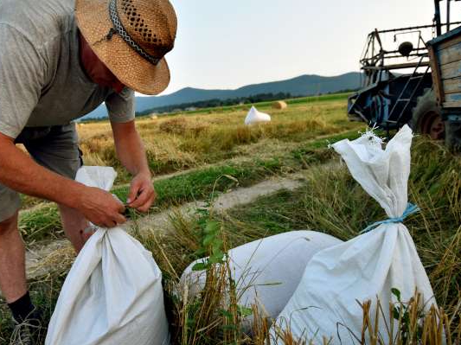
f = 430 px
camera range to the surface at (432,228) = 5.0 ft
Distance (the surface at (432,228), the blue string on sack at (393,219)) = 2.3 ft
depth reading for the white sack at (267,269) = 4.0 ft
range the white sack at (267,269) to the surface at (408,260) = 1.3 ft
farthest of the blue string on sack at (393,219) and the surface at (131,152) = the surface at (131,152)
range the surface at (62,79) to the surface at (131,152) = 1.3 ft
